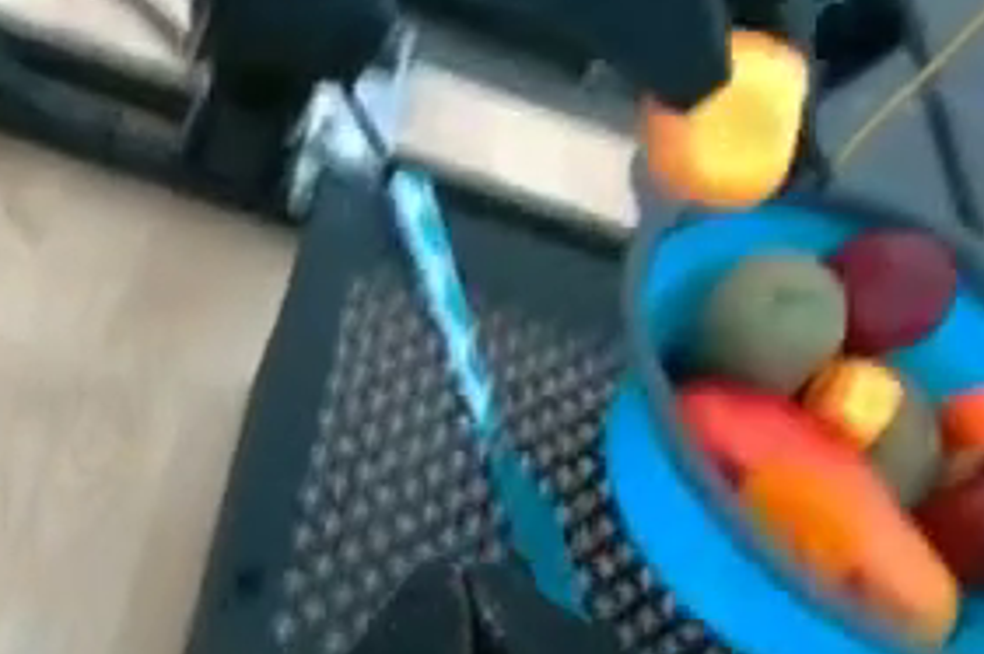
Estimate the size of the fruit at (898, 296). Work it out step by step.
True size ~ 4.1 cm
Edge pixels: (885, 232), (909, 345)
Apparent size = sqrt((909 - 885)**2 + (345 - 232)**2) = 116 px
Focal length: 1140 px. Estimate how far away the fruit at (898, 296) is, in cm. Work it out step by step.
Depth = focal length * true size / apparent size = 1140 * 4.1 / 116 = 40.3 cm
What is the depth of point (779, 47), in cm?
20.9
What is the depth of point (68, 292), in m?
0.560
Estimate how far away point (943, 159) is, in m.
2.562
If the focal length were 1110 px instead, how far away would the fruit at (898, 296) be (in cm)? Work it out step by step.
Depth = focal length * true size / apparent size = 1110 * 4.1 / 116 = 39.2 cm
